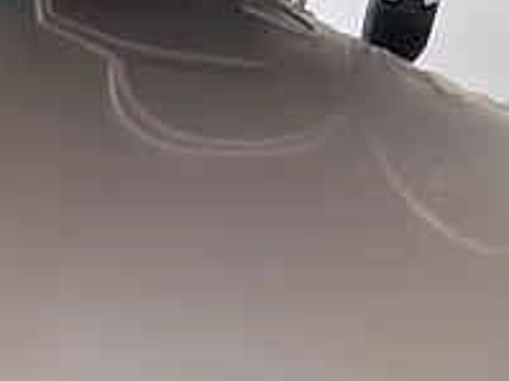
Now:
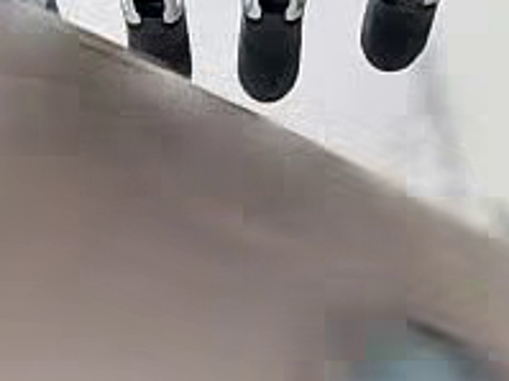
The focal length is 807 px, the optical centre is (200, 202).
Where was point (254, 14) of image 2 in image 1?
on the gripper
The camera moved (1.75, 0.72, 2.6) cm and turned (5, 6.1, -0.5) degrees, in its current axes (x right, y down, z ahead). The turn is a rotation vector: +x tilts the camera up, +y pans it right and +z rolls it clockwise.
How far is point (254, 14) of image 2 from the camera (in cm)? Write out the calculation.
In image 1: it moves with the camera, so can't triangulate
Estimated depth: about 15.9 cm
